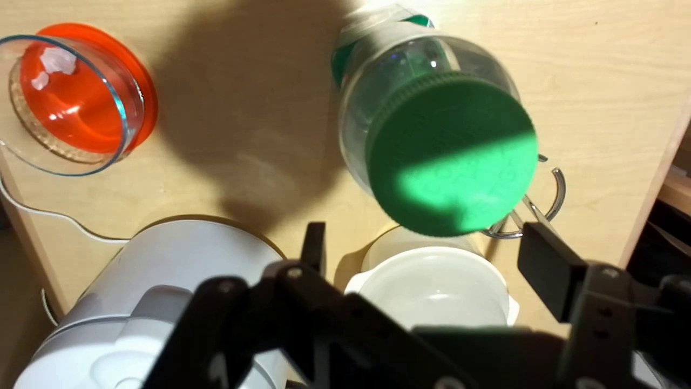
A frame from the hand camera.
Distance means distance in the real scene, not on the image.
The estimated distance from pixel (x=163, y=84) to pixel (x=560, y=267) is 477 millimetres.
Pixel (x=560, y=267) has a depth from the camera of 130 millimetres.
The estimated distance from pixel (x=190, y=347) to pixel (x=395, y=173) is 81 millimetres.
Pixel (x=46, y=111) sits 471 millimetres from the camera.
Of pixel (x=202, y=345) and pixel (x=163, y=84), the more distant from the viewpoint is pixel (x=163, y=84).
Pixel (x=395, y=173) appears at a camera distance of 136 millimetres.
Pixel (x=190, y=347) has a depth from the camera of 87 millimetres.
